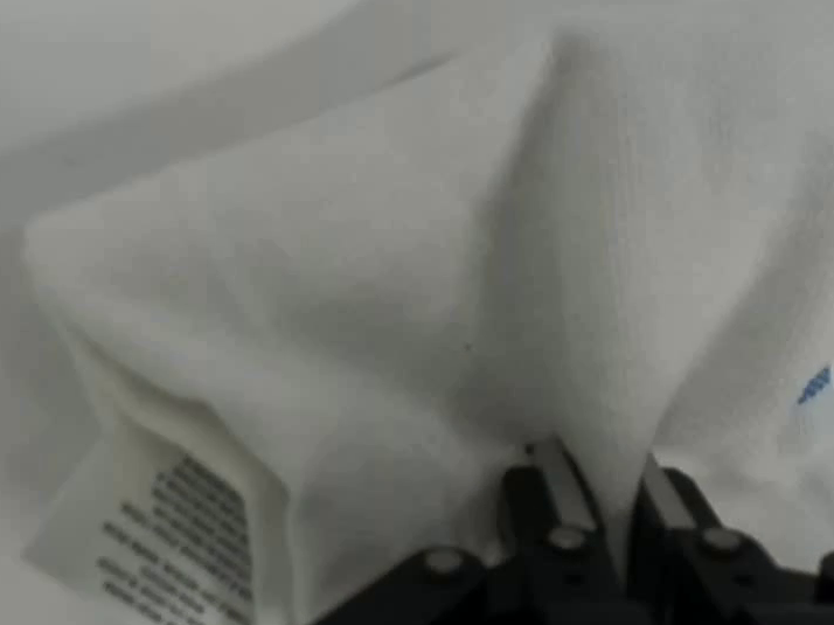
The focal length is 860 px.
object width the white tag: 4.2 cm.
depth of the cloth: 15.5 cm.
straight-line distance the white tag seen at (143, 539) to the cloth seen at (537, 250): 9.1 cm.
